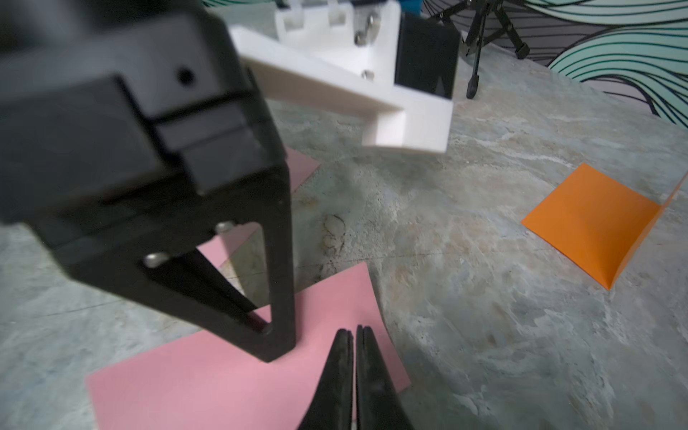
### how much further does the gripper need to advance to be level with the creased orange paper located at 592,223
roughly 0.096 meters

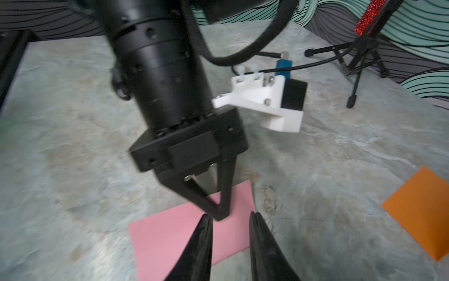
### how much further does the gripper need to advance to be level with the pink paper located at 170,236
roughly 0.033 meters

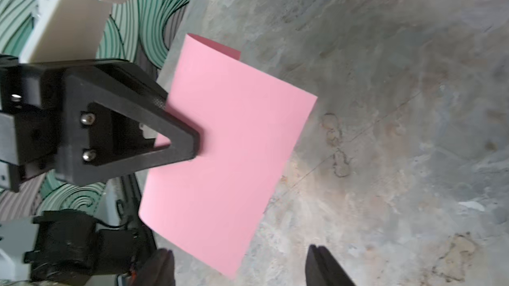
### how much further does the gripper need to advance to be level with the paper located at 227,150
roughly 0.068 meters

